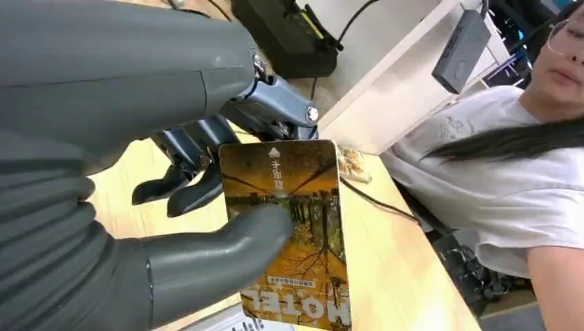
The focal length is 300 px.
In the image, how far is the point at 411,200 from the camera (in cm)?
54.4

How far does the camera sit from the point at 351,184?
397 millimetres

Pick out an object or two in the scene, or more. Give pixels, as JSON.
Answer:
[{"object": "card", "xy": [293, 227]}]

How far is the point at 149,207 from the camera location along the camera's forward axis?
21.5cm
